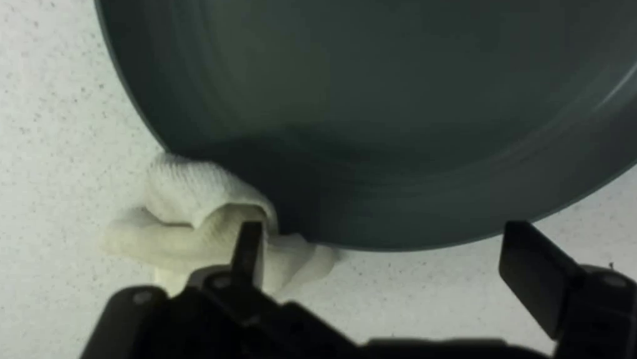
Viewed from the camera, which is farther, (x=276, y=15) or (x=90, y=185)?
(x=90, y=185)

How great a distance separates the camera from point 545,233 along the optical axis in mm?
297

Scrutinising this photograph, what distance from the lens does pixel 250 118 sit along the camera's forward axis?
23.5cm

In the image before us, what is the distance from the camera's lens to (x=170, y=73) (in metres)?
0.207

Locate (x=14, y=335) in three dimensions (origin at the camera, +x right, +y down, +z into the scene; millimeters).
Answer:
(-242, 124, 351)

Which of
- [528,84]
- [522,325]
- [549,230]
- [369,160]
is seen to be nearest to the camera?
[528,84]

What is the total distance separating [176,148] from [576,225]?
244 mm

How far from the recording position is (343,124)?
239mm

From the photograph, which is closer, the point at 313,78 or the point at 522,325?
the point at 313,78

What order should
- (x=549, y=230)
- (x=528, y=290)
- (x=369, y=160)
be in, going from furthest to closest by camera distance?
(x=549, y=230) → (x=369, y=160) → (x=528, y=290)

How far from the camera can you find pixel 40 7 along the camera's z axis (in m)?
0.200

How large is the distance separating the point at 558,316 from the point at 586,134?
12.9 cm

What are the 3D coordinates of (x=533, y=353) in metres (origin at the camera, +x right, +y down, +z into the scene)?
(0.044, 0.035, 0.096)

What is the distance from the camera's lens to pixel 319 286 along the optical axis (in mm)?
323

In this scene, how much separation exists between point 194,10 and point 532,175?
0.591ft

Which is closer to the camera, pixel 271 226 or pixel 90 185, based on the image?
pixel 271 226

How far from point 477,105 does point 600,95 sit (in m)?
0.055

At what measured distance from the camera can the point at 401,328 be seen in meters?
0.358

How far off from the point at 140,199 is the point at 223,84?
0.094 meters

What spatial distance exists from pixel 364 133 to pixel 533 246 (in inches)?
4.57

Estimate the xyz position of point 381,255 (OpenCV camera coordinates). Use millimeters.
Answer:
(41, 50, 305)

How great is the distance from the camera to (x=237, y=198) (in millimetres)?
188

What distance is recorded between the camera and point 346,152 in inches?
9.75
